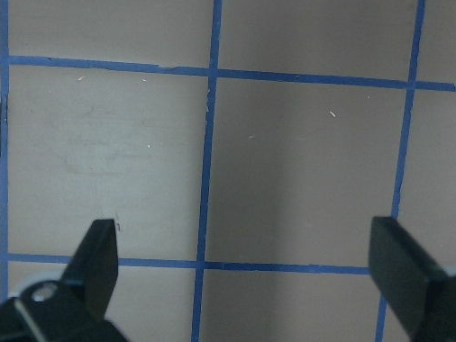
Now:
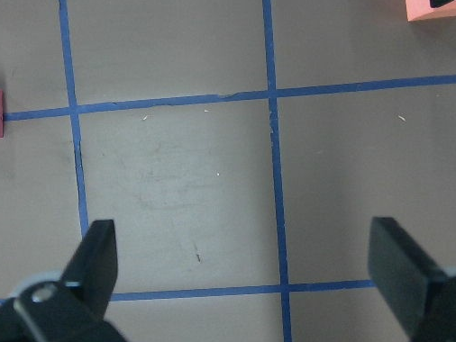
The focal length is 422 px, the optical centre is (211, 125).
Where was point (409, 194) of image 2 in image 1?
[329, 187]
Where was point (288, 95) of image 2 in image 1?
[228, 76]
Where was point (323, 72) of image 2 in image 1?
[266, 58]
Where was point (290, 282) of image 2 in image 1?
[206, 259]
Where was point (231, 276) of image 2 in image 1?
[148, 248]
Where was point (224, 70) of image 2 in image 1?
[168, 42]
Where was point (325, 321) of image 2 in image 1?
[234, 300]
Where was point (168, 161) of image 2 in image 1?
[98, 126]
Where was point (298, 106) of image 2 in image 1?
[237, 89]
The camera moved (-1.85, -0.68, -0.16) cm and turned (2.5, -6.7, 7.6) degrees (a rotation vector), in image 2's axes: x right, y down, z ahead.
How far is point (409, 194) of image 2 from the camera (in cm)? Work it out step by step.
Match in image 1: (329, 187)
Lens distortion: small
With the camera's turn undone = (329, 187) rotated by (-2.5, 6.7, -7.6) degrees = (394, 189)
Disparity in x = 394 - 409 = -15 px
Pixels from centre = 394 - 211 = 183 px
Depth = (focal length · move right - pixels from centre · move ahead) / disparity = (422 · (-1.85) - 183 · (-0.16)) / (-15) = (-780.7 - (-29.28)) / (-15) = -751.42 / (-15) = 50.1 cm
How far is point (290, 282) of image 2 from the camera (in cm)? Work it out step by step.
Match in image 1: (206, 259)
Lens distortion: small
With the camera's turn undone = (206, 259) rotated by (-2.5, 6.7, -7.6) degrees = (275, 277)
Disparity in x = 275 - 290 = -15 px
Pixels from centre = 275 - 211 = 64 px
Depth = (focal length · move right - pixels from centre · move ahead) / disparity = (422 · (-1.85) - 64 · (-0.16)) / (-15) = (-780.7 - (-10.24)) / (-15) = -770.46 / (-15) = 51.4 cm
